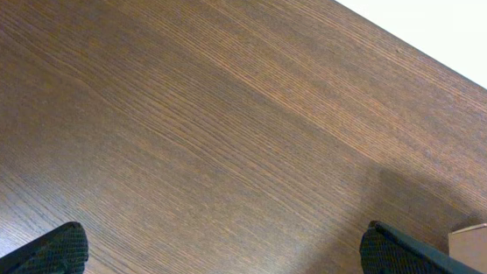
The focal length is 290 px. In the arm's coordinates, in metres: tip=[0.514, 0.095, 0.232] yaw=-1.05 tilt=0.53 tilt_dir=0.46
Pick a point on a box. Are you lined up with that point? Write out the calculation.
Box: at (478, 248)
Where the gripper would land: (221, 177)
Gap right in the image ≈ 0.284 m
Gap up in the image ≈ -0.072 m
Image right, in the arm's axes = (cos(yaw), sin(yaw)) = (cos(-1.05), sin(-1.05)) = (0.498, -0.867)
Image up, in the arm's axes = (-sin(yaw), cos(yaw)) = (0.867, 0.498)
Move = gap right × image right + gap up × image up = 0.284 × (0.498, -0.867) + (-0.072) × (0.867, 0.498) = (0.079, -0.282) m
Goal = tip + move = (0.514, 0.095) + (0.079, -0.282) = (0.593, -0.187) m
Length of the move = √(0.079² + (-0.282)²) = 0.293 m
Lined up (within 0.02 m)? 0.293 ≥ 0.02, so no
